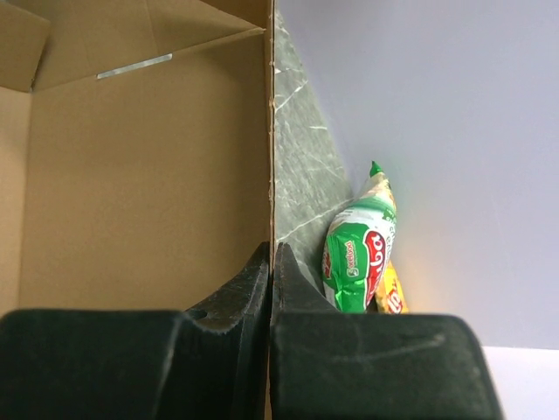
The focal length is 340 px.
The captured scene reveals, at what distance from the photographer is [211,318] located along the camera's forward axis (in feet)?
0.235

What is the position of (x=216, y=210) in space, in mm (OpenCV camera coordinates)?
(-40, 1, 195)

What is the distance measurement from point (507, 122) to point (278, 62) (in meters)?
0.368

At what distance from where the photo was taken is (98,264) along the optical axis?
0.228 m

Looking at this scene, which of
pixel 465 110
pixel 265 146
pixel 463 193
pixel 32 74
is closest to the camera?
pixel 265 146

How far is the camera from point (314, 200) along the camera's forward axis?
1.841 feet

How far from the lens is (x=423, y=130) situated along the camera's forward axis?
585 mm

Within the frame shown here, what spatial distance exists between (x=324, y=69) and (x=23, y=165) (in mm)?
501

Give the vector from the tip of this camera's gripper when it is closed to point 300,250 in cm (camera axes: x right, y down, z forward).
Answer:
(2.6, 4.4, 35.5)

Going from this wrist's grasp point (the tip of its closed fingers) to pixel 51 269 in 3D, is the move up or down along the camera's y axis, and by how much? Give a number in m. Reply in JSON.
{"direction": "down", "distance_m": 0.025}

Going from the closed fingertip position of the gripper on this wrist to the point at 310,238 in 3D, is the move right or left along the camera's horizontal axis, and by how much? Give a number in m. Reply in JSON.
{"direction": "right", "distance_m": 0.043}

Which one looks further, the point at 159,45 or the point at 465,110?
the point at 465,110

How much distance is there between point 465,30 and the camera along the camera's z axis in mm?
495

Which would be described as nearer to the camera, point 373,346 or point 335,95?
point 373,346

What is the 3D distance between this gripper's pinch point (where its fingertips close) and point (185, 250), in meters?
0.075

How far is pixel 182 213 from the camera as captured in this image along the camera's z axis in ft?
0.672

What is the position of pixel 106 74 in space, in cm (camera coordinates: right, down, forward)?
(-12.6, -9.3, 23.8)

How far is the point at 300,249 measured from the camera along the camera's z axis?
50.5 cm

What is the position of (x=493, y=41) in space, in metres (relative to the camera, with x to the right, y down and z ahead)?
(0.296, -0.238, 0.486)

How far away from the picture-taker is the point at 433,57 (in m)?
0.530

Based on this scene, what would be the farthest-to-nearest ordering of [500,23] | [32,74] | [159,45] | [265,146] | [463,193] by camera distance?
[463,193] > [500,23] > [32,74] > [159,45] > [265,146]

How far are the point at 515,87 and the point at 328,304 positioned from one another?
56.4 centimetres

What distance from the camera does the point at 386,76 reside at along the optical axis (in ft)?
1.886

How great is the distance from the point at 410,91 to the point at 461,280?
37.6cm

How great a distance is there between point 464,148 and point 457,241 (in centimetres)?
18.0

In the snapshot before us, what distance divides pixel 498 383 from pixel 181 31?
0.740 metres

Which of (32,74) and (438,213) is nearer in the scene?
(32,74)
